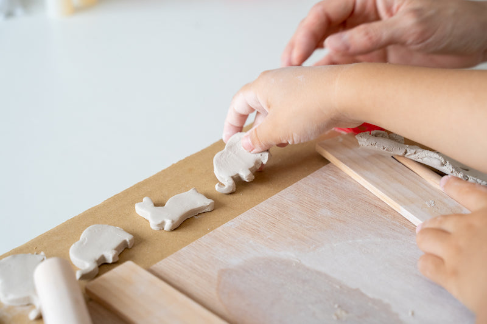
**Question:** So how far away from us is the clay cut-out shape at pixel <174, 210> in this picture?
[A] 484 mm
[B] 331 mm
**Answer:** [A] 484 mm

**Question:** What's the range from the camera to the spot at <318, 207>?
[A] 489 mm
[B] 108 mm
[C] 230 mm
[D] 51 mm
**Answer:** [A] 489 mm

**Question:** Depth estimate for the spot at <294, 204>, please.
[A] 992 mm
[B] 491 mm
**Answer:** [B] 491 mm

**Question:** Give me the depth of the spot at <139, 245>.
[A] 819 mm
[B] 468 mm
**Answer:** [B] 468 mm

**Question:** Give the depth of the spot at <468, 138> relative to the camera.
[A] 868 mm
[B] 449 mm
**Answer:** [B] 449 mm

